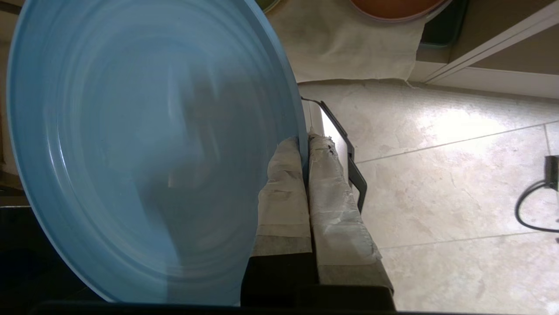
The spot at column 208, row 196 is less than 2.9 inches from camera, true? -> No
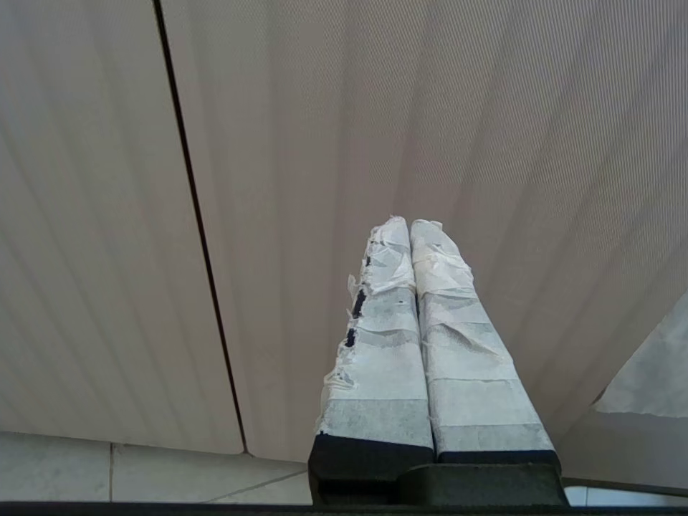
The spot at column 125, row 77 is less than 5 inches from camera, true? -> No
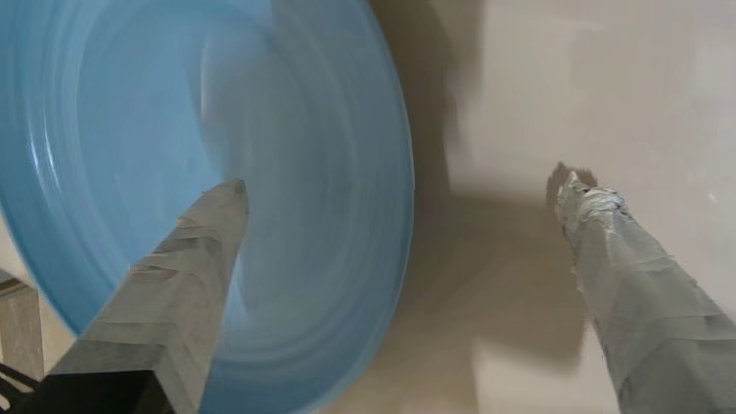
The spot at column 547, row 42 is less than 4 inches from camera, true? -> No
